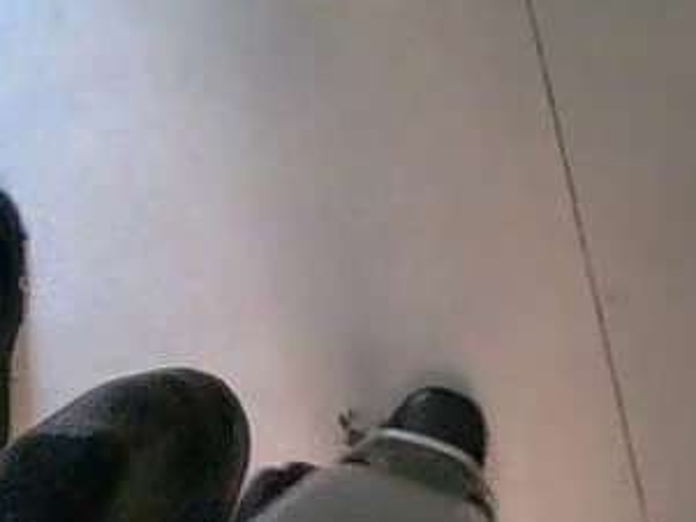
> Distance from the surface at (271, 19) to the surface at (79, 317)? Roughly is fine.
24 cm.
> Distance from the surface at (158, 280) to the surface at (144, 12)? Roughly is fine.
18 cm.
> Distance from the surface at (100, 155) to the surface at (45, 49)? Roughly is fine.
8 cm.
> How far away from the viewer does the surface at (271, 19) sit? Roughly is fine.
62 cm.
